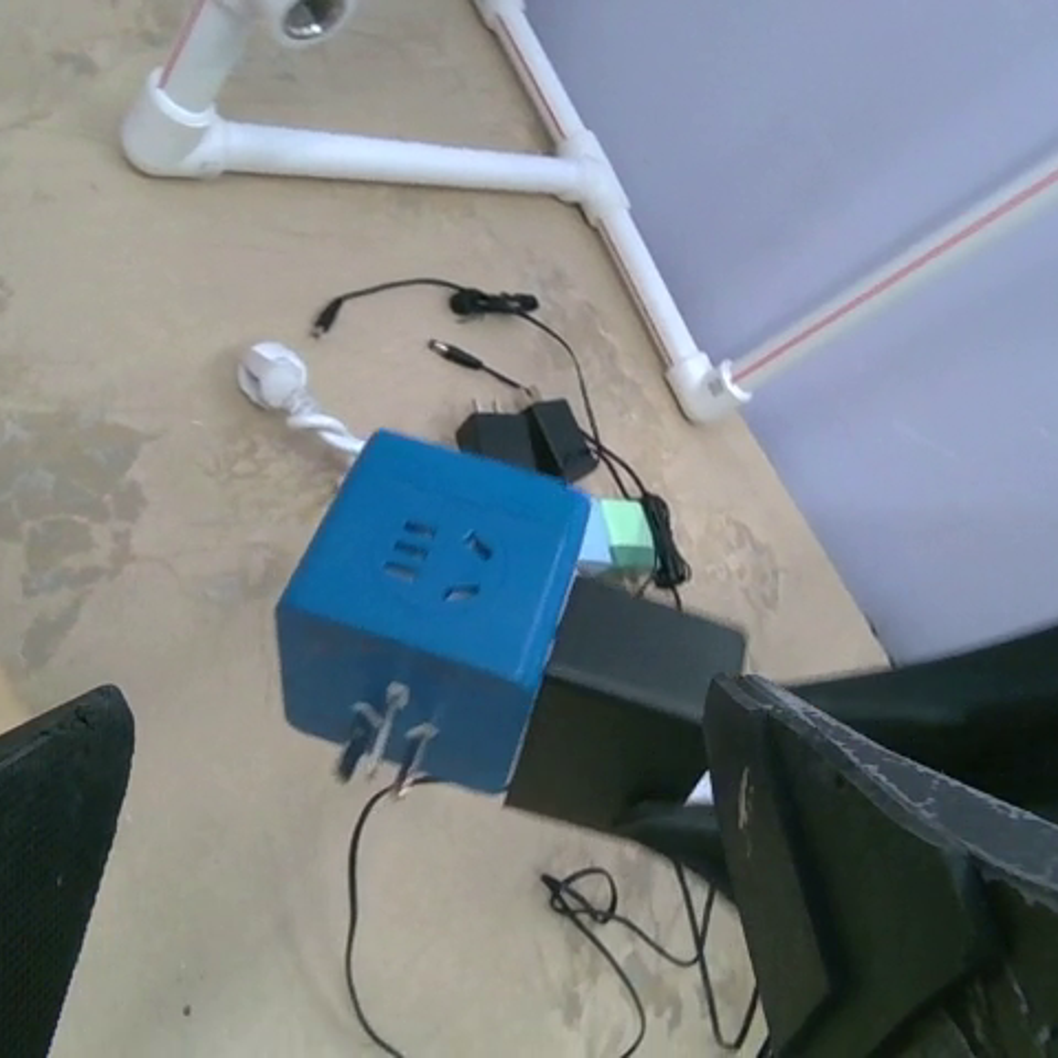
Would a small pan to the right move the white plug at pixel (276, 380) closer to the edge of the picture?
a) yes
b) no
a)
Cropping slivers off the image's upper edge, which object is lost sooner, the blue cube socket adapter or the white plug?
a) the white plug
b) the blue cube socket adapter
a)
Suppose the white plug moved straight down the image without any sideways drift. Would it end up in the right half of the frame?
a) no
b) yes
a)
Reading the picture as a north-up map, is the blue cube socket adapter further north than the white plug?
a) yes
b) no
b)
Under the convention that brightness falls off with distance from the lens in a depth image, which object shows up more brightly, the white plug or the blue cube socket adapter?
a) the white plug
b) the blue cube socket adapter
b)
